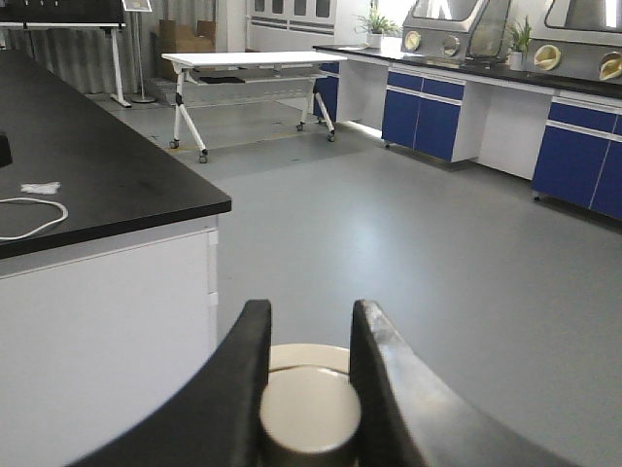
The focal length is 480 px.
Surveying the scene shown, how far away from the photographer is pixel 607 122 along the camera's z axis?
9.019 ft

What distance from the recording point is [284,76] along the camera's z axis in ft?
13.27

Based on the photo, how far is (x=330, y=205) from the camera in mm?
2980

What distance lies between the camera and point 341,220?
9.165ft

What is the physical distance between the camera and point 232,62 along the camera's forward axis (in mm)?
3623

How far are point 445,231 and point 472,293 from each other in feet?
2.15

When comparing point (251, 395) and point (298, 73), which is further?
point (298, 73)

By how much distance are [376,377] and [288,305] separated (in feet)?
6.28

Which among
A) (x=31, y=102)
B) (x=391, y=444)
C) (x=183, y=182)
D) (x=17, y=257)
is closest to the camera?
(x=391, y=444)

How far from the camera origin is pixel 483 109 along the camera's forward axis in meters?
3.66

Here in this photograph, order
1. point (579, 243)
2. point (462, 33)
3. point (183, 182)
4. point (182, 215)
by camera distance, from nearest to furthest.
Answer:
point (182, 215) → point (183, 182) → point (579, 243) → point (462, 33)

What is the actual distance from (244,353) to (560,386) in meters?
1.82

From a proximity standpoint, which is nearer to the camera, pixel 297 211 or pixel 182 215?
pixel 182 215

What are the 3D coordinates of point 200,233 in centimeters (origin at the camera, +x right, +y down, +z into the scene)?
(-23.0, 3.4, 96.5)

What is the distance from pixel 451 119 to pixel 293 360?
3.72 meters

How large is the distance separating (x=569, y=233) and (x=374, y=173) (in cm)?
136.4

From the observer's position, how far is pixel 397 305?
79.29 inches

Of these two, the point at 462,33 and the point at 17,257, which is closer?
the point at 17,257

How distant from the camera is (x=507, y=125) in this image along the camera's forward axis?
11.896 ft

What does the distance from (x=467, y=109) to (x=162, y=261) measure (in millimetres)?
3117

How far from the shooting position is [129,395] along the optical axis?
1.00 m

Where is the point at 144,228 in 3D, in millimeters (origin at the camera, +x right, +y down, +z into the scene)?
(-311, 20, 875)

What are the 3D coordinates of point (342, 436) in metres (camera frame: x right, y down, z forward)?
(0.005, 0.037, 0.081)
